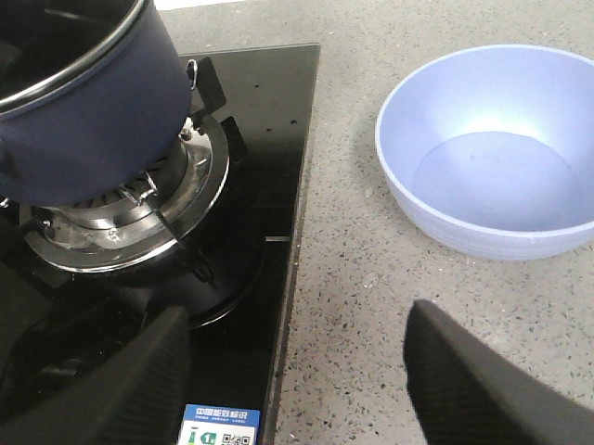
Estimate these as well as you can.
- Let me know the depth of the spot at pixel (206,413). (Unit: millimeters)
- 263 mm
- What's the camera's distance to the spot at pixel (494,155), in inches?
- 12.9 in
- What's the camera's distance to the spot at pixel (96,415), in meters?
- 0.068 m
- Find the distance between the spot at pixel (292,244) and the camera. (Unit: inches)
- 12.9 in
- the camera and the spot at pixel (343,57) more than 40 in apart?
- no
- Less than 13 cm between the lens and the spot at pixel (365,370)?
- no
